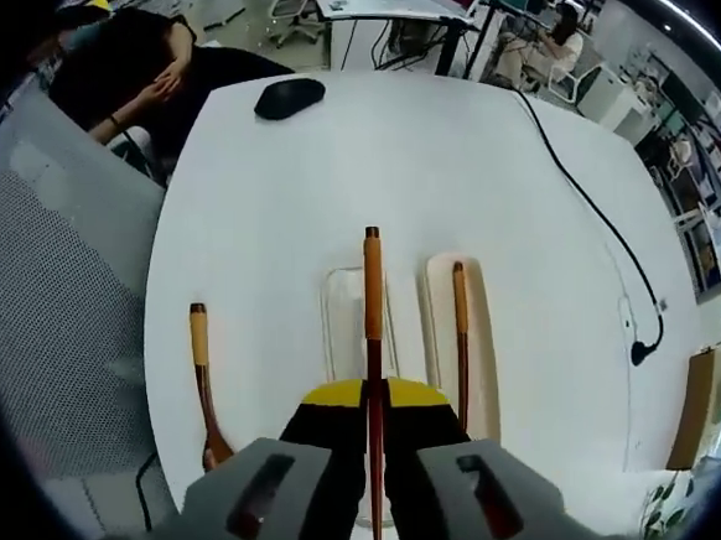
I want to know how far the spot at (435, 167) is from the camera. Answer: 27.1 centimeters.
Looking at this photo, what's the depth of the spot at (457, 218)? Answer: 24.9 centimeters.
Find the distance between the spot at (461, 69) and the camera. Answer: 136.3 centimeters.
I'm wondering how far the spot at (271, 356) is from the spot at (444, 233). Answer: 19.0 centimeters.
